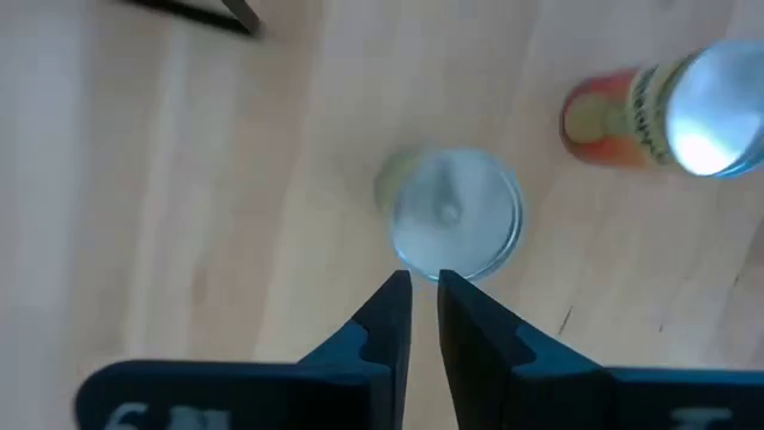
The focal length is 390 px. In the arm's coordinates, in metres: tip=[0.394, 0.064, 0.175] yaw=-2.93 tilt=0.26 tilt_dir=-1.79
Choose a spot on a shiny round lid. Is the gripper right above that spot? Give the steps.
Shiny round lid: pixel (457, 210)
Where the gripper would land: (373, 219)
Error right in the picture ≈ 0.030 m
Error up in the picture ≈ 0.015 m
Picture right, in the arm's axes = (cos(yaw), sin(yaw)) = (cos(-2.93), sin(-2.93)) = (-0.978, -0.210)
Picture up, in the arm's axes = (-sin(yaw), cos(yaw)) = (0.210, -0.978)
Move = error right × picture right + error up × picture up = 0.030 × (-0.978, -0.210) + 0.015 × (0.210, -0.978) = (-0.026, -0.021) m
Target = tip + move = (0.394, 0.064) + (-0.026, -0.021) = (0.368, 0.043) m
Length of the move = √((-0.026)² + (-0.021)²) = 0.033 m
Lined up (within 0.02 m)? 0.033 ≥ 0.02, so no
